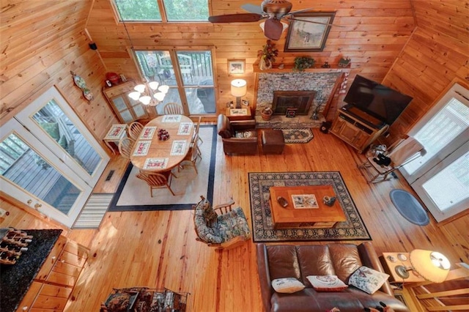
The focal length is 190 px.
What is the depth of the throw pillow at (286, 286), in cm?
219.1
